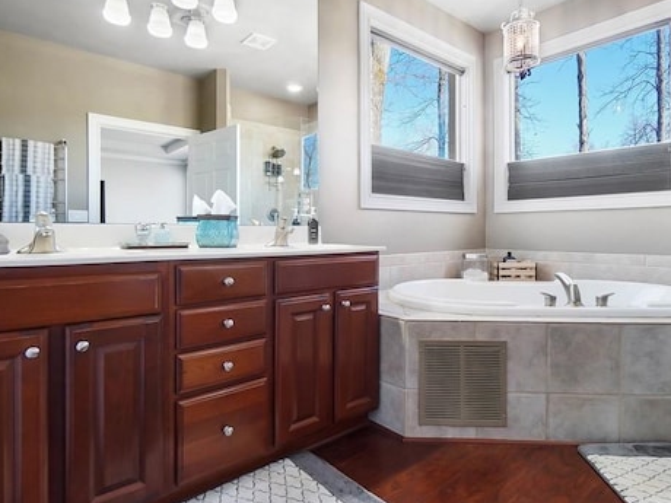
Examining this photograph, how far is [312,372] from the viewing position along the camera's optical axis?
6.37ft

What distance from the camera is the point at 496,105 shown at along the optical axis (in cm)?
347

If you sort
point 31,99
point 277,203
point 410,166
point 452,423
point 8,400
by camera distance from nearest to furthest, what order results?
1. point 8,400
2. point 31,99
3. point 452,423
4. point 277,203
5. point 410,166

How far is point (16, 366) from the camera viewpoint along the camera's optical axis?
4.13ft

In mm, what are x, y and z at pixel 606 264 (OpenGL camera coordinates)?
(1869, -89, -2925)

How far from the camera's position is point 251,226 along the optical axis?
2.34m

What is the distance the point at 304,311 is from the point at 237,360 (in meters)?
0.35

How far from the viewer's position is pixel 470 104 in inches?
135

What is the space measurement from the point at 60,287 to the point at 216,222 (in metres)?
0.72

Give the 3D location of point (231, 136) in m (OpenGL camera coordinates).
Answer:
(-0.53, 0.60, -2.25)

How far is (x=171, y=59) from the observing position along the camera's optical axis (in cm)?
205

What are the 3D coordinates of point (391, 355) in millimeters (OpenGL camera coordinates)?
(280, -507, -2159)

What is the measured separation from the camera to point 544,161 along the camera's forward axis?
3.26 meters

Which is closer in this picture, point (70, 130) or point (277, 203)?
point (70, 130)

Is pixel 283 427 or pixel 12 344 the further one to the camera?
pixel 283 427

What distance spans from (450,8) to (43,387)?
3.35 meters

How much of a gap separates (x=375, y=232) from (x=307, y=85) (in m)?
1.02

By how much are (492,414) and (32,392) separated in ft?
5.83

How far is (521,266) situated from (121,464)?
2.78m

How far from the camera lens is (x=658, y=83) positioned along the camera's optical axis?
2.79 metres

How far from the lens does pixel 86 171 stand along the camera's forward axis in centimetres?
184

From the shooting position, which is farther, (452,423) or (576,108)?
(576,108)

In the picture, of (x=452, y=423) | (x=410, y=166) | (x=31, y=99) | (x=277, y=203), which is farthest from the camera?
(x=410, y=166)
